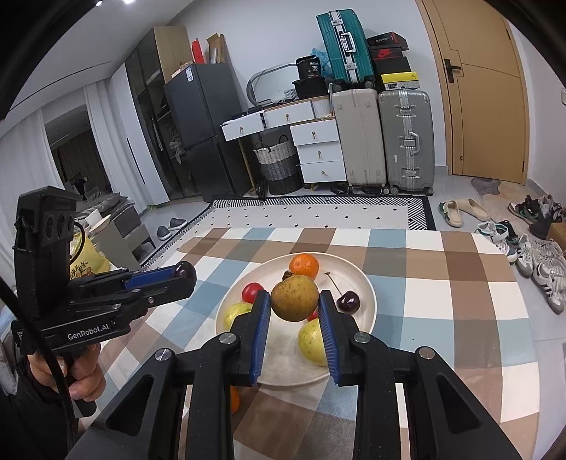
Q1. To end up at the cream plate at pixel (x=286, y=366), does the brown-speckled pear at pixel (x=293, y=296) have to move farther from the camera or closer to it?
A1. farther

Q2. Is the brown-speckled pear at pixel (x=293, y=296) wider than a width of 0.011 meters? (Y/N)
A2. Y

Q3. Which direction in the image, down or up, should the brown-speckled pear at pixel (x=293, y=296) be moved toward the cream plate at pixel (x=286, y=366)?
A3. down

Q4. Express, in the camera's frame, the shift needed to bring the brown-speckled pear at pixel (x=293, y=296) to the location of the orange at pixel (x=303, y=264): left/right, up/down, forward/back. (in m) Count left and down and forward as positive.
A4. [-0.013, -0.002, 0.176]

